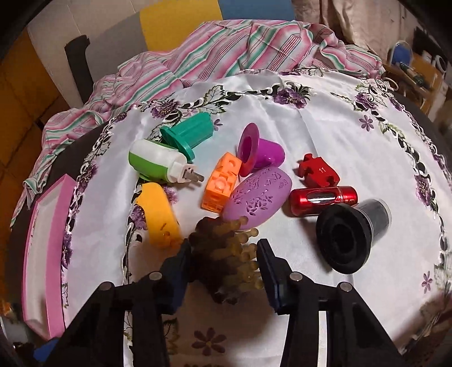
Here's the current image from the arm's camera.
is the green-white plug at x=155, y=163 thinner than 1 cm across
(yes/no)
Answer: No.
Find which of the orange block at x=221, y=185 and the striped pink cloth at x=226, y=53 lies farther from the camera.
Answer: The striped pink cloth.
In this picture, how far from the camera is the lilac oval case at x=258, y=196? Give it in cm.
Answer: About 14.3 cm.
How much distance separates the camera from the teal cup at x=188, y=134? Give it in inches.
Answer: About 7.7 in.
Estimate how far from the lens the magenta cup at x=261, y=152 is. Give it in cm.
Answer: About 16.1 cm.
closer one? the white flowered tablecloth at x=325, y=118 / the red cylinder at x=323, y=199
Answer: The red cylinder.
